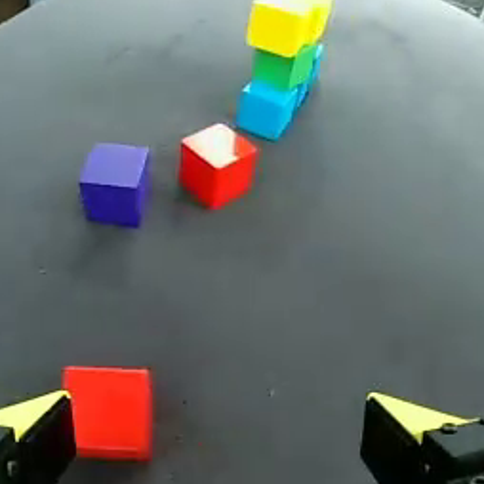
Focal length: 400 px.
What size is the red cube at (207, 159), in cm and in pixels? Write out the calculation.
True size ~ 4.6 cm
Edge pixels: (181, 142), (249, 188)
Apparent size = sqrt((249 - 181)**2 + (188 - 142)**2) = 82 px
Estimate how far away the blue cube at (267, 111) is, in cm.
26.4
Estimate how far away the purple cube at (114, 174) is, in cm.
20.8
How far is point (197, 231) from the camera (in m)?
0.211
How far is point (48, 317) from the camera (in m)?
0.174
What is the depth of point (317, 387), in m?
0.167
